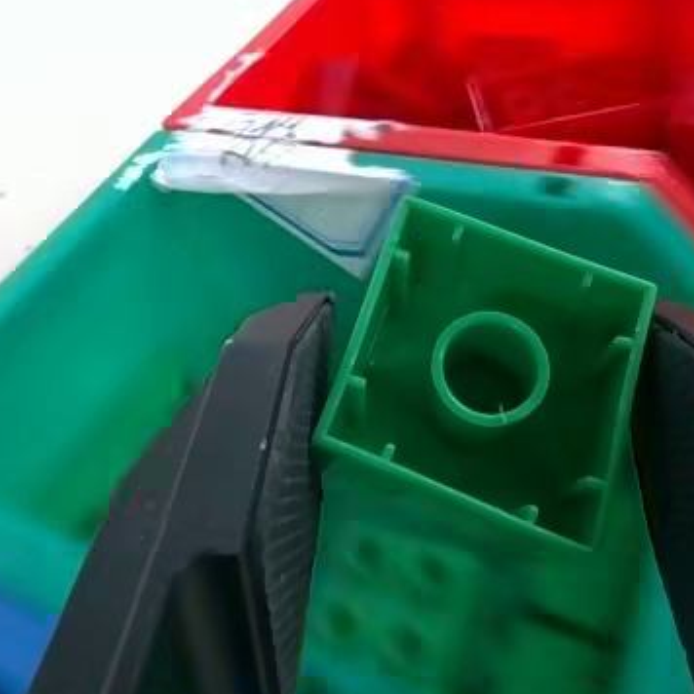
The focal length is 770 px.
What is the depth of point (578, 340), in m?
0.094
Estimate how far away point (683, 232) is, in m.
0.148
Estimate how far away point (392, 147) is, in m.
0.172
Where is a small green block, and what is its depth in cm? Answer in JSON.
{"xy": [484, 392], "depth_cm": 9.6}
